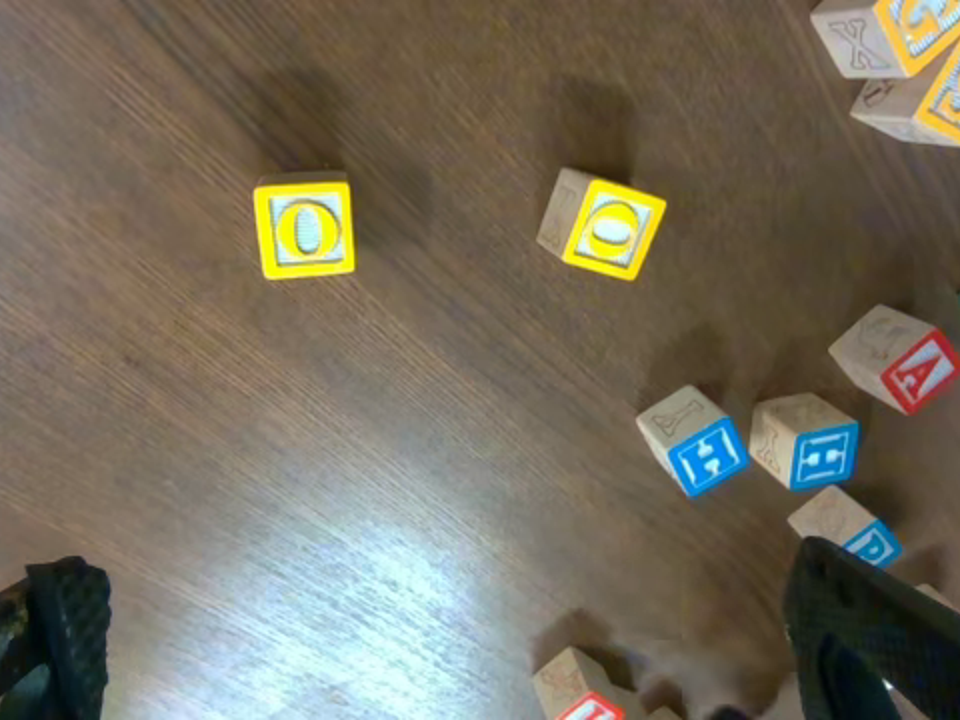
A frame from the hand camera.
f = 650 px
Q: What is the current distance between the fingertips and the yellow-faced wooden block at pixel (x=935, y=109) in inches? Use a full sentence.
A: Right now, the yellow-faced wooden block at pixel (x=935, y=109) is 9.9 in from the gripper tips.
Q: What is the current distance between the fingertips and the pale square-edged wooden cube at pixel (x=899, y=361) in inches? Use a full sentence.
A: Right now, the pale square-edged wooden cube at pixel (x=899, y=361) is 10.4 in from the gripper tips.
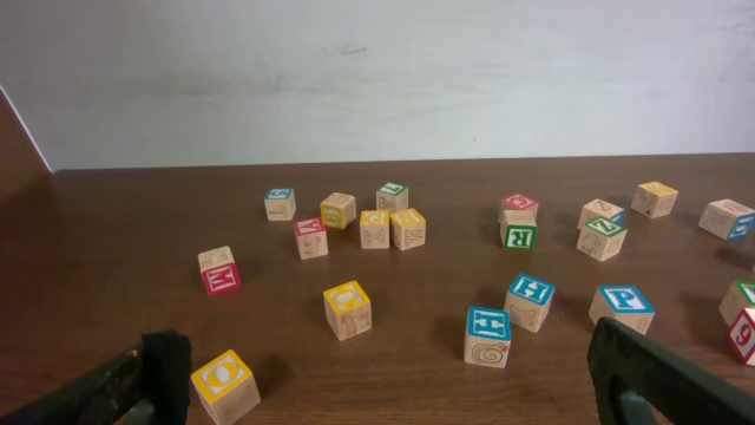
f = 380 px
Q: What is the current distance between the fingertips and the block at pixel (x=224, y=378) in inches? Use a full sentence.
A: Right now, the block at pixel (x=224, y=378) is 7.7 in from the gripper tips.
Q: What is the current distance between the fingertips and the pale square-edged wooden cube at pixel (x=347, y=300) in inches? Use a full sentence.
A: Right now, the pale square-edged wooden cube at pixel (x=347, y=300) is 8.6 in from the gripper tips.
